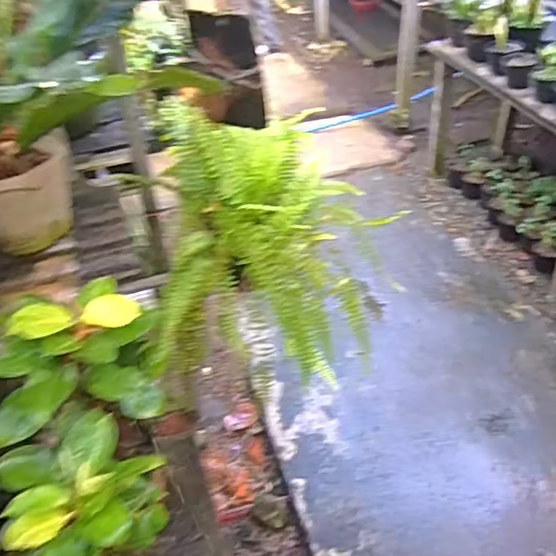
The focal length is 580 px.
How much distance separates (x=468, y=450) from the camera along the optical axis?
1.744 meters

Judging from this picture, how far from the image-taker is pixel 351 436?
181.2 cm

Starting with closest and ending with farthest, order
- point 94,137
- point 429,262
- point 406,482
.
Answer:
1. point 94,137
2. point 406,482
3. point 429,262

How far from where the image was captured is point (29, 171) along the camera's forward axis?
964 mm

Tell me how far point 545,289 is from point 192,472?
173.8 centimetres

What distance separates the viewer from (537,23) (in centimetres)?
245.3

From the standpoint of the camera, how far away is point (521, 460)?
167.5cm

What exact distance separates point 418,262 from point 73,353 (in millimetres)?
1834

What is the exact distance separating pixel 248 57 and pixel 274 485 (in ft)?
4.073

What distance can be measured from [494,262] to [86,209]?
1.839m

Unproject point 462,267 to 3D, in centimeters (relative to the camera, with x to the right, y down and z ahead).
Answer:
(78.0, -4.4, 244.3)

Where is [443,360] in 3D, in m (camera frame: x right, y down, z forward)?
(0.573, 0.286, 2.008)

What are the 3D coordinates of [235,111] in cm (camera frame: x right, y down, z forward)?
(-7.3, -28.6, 99.6)

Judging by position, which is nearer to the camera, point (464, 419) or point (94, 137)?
point (94, 137)

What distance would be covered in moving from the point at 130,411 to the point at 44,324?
0.180 meters

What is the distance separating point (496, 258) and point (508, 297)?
209mm

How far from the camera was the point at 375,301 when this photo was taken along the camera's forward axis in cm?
218.1

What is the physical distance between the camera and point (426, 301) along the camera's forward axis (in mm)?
2186

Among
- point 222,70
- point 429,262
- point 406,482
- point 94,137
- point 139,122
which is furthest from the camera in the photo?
point 429,262

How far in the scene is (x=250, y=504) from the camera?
1679mm

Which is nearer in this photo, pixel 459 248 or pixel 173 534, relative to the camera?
pixel 173 534

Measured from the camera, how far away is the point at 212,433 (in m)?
1.821

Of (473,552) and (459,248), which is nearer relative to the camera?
(473,552)
